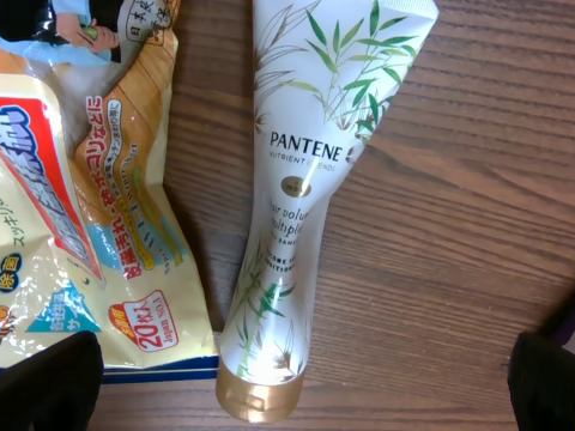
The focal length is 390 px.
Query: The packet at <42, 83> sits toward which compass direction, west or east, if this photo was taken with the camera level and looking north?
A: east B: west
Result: B
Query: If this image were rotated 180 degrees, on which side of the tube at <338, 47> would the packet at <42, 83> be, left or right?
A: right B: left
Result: A
